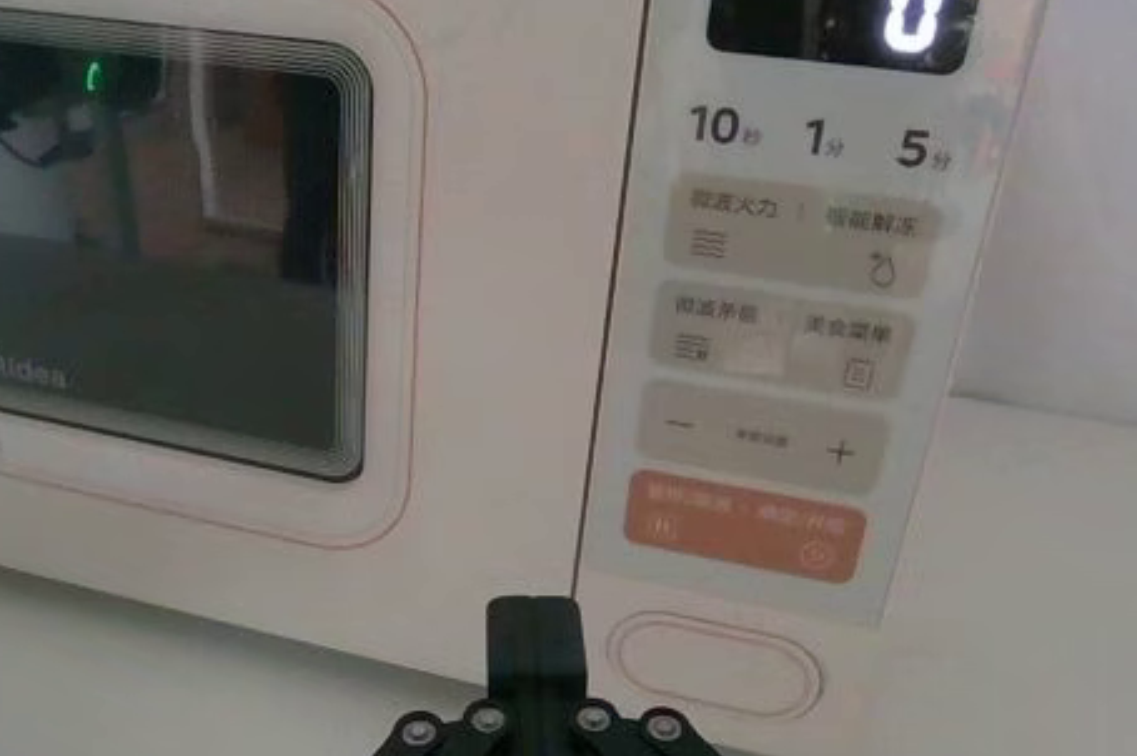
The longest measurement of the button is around 6 centimetres.
